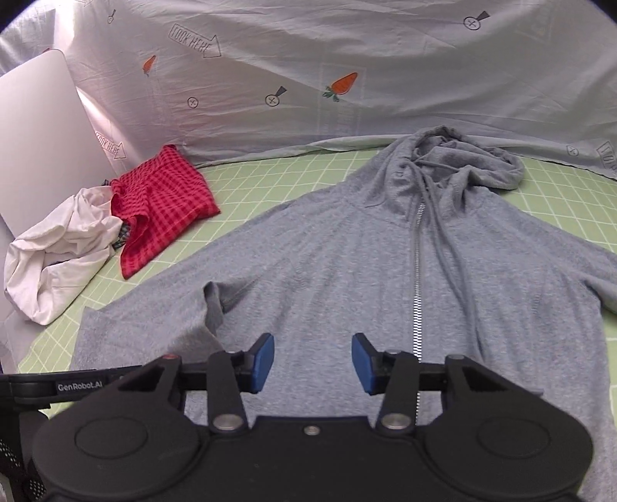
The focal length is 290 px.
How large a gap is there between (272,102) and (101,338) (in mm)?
492

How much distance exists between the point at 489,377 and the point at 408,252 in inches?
7.91

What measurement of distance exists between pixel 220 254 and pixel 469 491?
349 mm

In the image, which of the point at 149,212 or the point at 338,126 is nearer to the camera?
the point at 149,212

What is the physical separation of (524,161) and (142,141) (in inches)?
36.11

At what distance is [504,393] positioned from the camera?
0.057 meters

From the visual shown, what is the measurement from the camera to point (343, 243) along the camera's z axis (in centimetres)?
29.2

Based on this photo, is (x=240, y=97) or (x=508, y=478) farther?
(x=240, y=97)

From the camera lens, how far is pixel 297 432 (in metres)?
0.053

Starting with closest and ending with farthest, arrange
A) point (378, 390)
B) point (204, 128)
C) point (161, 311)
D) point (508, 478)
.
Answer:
point (508, 478) → point (378, 390) → point (161, 311) → point (204, 128)

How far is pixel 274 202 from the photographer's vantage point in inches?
16.21

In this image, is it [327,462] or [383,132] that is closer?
[327,462]

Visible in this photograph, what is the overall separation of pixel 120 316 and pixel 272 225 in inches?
9.16

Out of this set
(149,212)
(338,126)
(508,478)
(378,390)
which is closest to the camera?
(508,478)

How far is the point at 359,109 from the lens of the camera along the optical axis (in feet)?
1.525

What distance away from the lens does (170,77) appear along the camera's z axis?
0.480 m

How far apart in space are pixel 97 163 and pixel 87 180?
0.209 feet

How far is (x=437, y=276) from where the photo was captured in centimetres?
23.5

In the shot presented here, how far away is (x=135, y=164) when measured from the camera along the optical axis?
2.288ft

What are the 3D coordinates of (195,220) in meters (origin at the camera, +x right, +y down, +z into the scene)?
(-0.194, -0.077, 0.433)

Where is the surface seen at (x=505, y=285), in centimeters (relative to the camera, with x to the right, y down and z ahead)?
(16.1, 1.5, 20.5)

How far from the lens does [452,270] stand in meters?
0.234

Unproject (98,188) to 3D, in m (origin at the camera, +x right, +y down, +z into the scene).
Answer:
(-0.506, -0.185, 0.513)
